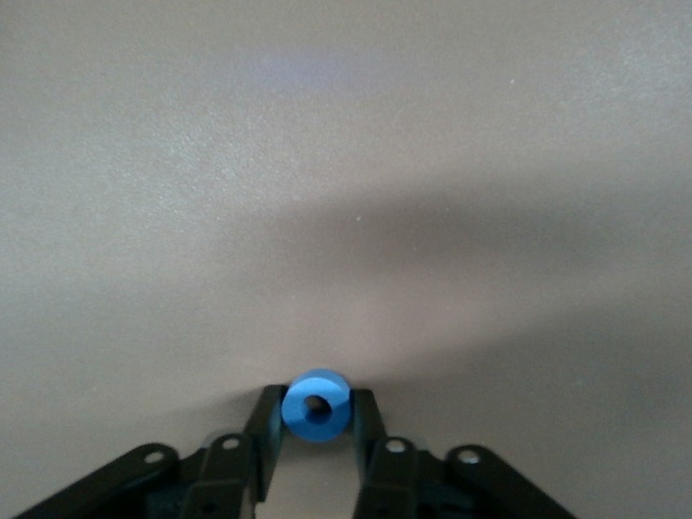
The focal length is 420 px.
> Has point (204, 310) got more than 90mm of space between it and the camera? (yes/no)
yes
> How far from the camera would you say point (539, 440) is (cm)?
15.6
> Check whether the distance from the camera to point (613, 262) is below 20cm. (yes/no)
yes
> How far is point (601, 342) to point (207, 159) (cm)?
15.5
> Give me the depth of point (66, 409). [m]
0.163
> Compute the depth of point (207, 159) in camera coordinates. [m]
0.147
